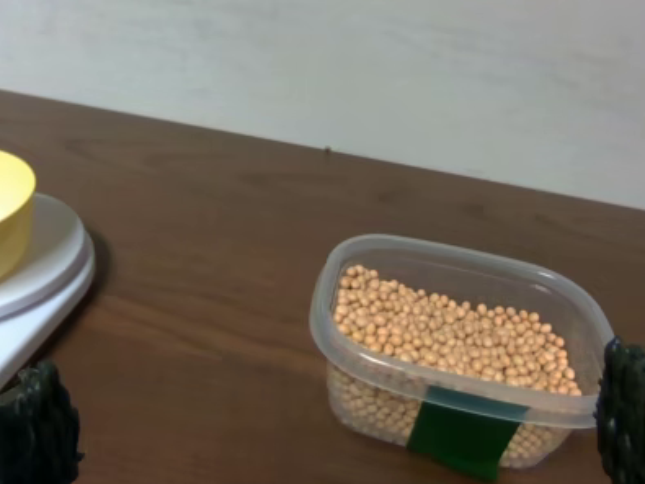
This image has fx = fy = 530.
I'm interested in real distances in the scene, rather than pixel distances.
dist pixel (7, 23) to pixel (100, 216)? Answer in a sentence. -> Between pixel (7, 23) and pixel (100, 216), the distance is 0.331 m.
What's the depth of pixel (226, 419) in this frame? Answer in a sentence. -> The photo places pixel (226, 419) at a depth of 0.294 m.
Which object lies further away from the lens, pixel (235, 165) or pixel (100, 216)? Answer in a sentence. -> Depth comparison of pixel (235, 165) and pixel (100, 216): the farther is pixel (235, 165).
Could you check if pixel (260, 12) is closer to the camera than 1 m? Return a boolean. -> true
Report the depth value at pixel (40, 7). Answer in a sentence. -> In camera coordinates, pixel (40, 7) has a depth of 0.584 m.
Tell me the distance between the camera and pixel (7, 23). Answer in a sentence. -> The camera sees pixel (7, 23) at a depth of 0.599 m.
